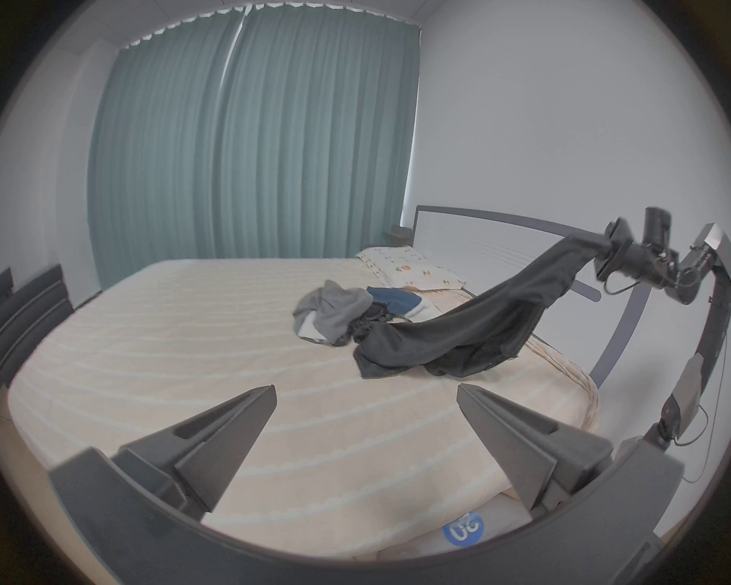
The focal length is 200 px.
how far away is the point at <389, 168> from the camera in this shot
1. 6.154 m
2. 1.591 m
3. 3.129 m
2.
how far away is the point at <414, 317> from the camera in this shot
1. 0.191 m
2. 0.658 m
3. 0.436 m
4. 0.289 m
2.
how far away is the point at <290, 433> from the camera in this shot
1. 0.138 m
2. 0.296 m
2.
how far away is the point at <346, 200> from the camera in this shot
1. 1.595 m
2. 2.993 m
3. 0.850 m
1.
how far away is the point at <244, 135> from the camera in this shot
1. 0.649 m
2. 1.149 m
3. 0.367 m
2.
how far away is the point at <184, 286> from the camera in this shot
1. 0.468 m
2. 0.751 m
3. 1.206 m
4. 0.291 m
2.
